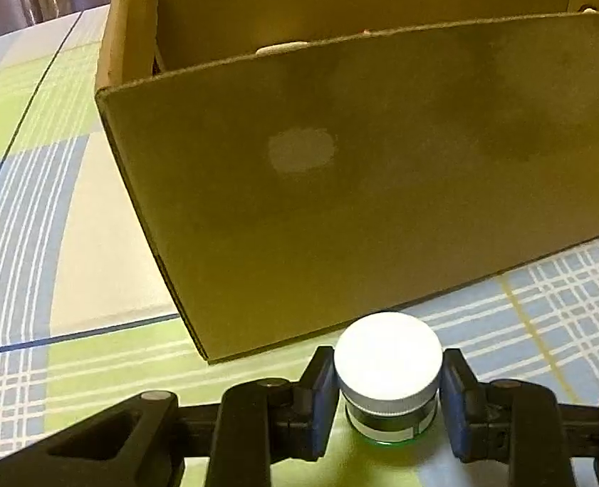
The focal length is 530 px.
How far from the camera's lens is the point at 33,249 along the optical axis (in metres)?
0.280

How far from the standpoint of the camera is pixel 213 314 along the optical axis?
196mm

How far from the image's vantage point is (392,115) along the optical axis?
15.2 centimetres

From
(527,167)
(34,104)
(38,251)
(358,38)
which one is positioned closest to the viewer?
(358,38)

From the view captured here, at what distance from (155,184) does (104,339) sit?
115 mm

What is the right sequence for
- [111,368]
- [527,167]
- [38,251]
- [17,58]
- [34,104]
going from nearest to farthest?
1. [527,167]
2. [111,368]
3. [38,251]
4. [34,104]
5. [17,58]

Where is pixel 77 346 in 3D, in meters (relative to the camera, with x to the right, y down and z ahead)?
(-0.105, 0.047, 0.232)

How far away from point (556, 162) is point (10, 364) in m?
0.261

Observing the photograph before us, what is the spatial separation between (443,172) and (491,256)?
0.063 m

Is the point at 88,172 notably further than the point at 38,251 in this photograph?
Yes

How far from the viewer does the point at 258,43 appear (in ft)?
1.114

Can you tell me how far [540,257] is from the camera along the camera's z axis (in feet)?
0.778

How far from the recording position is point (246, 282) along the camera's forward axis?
0.187m

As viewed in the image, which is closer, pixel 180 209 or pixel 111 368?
pixel 180 209

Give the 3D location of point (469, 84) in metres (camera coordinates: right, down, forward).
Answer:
(0.051, -0.049, 0.151)

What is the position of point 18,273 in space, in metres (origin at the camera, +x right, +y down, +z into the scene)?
(-0.158, 0.017, 0.267)

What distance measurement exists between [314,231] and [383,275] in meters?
0.042

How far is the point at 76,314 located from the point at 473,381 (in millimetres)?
199

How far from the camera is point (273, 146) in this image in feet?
0.495

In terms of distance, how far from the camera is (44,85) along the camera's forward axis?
1.382 ft

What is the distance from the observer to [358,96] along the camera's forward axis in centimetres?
14.5

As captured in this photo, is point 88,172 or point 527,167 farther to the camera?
point 88,172

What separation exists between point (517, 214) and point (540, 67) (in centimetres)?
7.0
